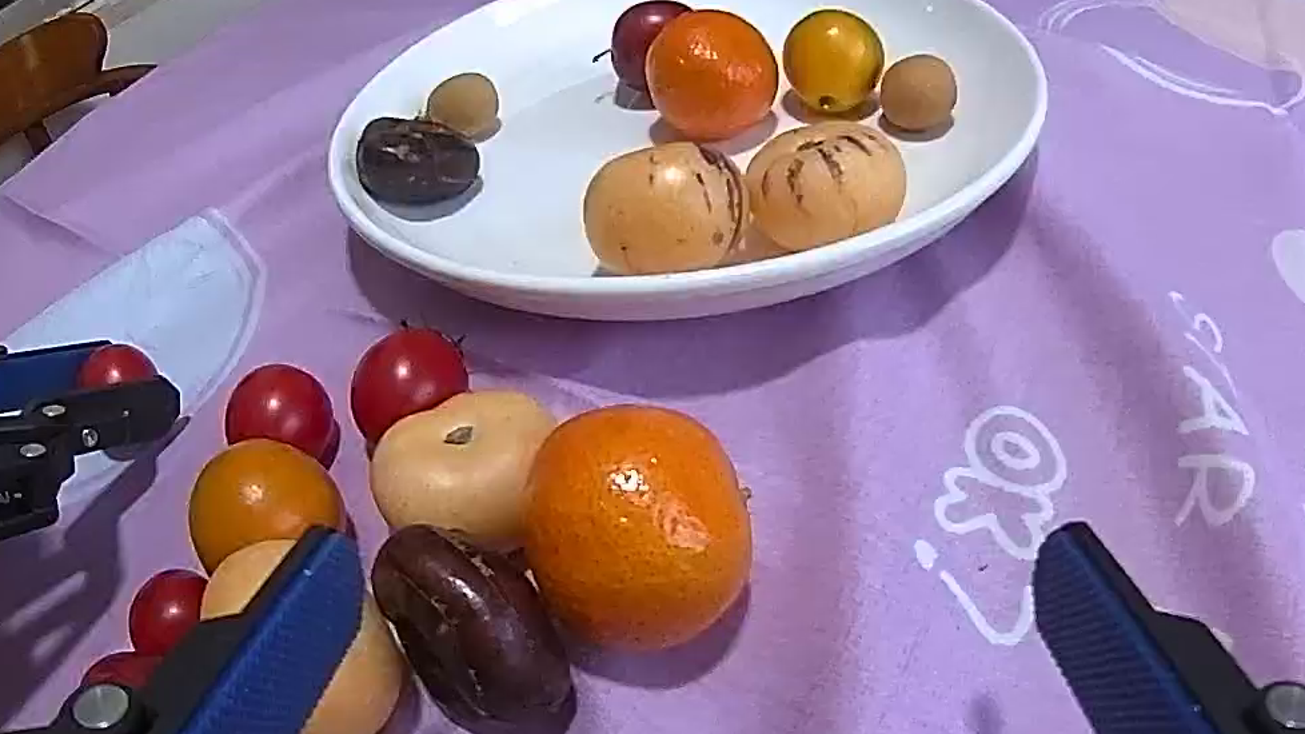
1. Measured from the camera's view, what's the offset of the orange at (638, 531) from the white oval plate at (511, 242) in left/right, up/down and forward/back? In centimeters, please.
right by 5.0 centimeters, then down by 5.9 centimeters, then back by 12.3 centimeters
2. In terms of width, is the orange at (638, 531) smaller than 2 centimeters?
no
